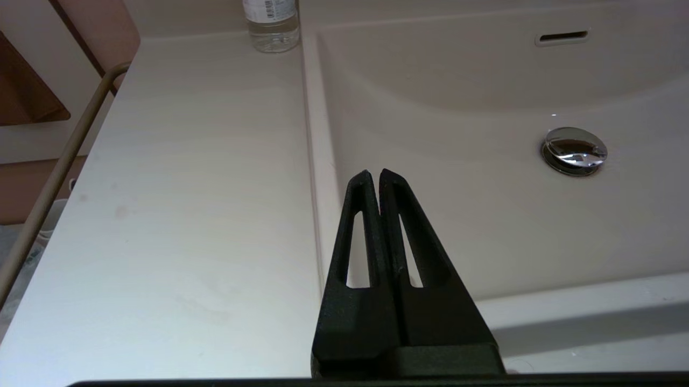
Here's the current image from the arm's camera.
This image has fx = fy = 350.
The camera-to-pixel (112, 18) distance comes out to 47.7 cm.
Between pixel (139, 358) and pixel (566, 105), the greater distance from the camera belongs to pixel (566, 105).
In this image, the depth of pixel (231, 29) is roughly 49.6 cm.
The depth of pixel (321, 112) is 29.1 cm.
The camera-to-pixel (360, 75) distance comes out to 41.6 cm.
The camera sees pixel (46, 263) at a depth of 29.5 cm.
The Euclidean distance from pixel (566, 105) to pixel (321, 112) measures 36.2 cm.
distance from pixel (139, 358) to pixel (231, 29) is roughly 43.6 cm
